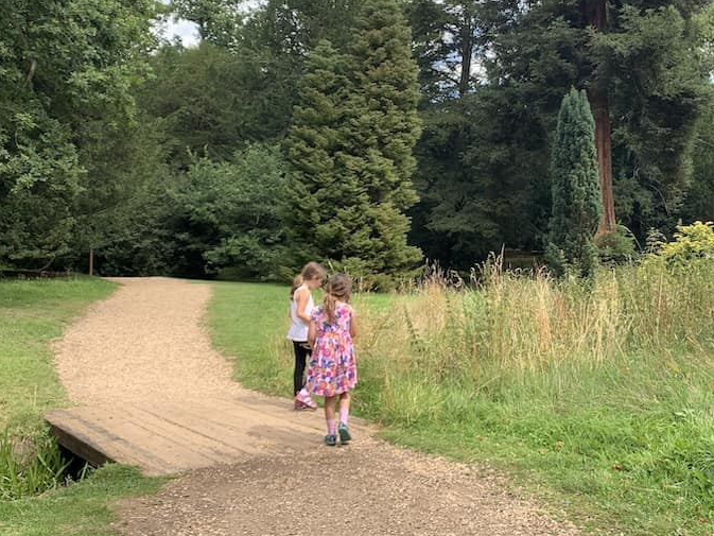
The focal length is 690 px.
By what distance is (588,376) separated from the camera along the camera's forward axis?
6.17 metres

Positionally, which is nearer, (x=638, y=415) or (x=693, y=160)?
(x=638, y=415)

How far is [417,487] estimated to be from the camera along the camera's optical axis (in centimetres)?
441

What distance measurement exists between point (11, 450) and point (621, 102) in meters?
23.9

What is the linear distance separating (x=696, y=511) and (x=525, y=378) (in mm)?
2719

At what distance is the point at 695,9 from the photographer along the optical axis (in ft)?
79.8

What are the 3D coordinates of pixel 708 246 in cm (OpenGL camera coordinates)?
(448, 27, -856)

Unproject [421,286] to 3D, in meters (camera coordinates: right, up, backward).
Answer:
(0.87, -0.24, -9.22)

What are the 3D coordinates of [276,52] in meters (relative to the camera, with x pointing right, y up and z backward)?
(-4.36, 11.75, -37.84)

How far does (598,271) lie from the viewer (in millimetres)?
8166

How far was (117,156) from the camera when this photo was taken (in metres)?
21.1

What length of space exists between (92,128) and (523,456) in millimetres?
16305

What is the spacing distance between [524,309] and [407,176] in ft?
55.8

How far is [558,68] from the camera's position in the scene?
25.1 meters

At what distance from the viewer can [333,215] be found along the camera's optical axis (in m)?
22.7

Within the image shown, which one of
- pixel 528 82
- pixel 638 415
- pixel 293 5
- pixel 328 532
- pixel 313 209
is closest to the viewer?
pixel 328 532

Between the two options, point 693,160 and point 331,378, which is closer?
point 331,378

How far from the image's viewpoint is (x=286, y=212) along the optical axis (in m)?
23.4

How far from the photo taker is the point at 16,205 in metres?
16.9

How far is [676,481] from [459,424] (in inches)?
77.7

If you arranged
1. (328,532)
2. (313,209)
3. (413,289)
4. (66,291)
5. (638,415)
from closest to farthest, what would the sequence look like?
1. (328,532)
2. (638,415)
3. (413,289)
4. (66,291)
5. (313,209)

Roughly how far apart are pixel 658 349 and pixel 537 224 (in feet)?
80.4

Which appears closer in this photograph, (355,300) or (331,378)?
(331,378)
